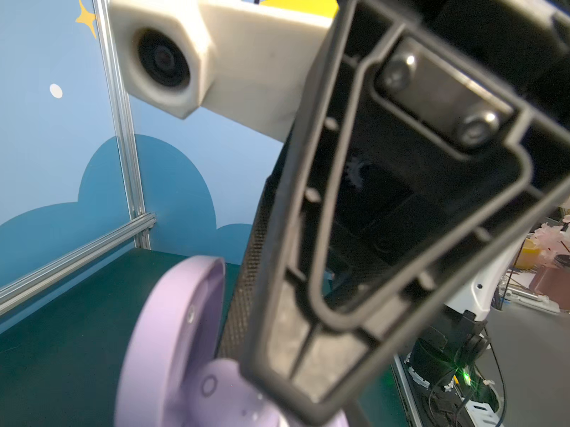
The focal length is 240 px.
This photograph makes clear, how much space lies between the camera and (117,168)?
0.644m

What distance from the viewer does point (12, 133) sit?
0.400 m

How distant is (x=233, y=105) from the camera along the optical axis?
0.104 m

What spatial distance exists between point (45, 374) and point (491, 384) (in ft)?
2.454

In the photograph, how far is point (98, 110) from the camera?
0.575 meters

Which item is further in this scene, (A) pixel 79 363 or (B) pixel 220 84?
(A) pixel 79 363

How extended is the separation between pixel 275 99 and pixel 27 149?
59.1cm

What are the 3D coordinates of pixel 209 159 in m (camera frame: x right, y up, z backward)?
(-0.212, 0.136, -0.658)

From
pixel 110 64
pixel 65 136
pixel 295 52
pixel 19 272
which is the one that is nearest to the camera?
pixel 295 52

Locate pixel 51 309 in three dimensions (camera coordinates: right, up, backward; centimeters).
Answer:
(-49.9, -19.0, -44.7)

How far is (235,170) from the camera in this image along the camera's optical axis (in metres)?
0.663

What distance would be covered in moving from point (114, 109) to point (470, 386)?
3.095 ft

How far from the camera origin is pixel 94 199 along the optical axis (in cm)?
57.3

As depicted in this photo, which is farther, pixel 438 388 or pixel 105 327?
pixel 105 327

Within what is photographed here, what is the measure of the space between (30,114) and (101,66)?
0.221 m

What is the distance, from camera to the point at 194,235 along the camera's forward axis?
73.6cm

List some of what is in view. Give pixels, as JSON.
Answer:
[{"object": "case", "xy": [165, 333]}]

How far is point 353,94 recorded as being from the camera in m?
0.060
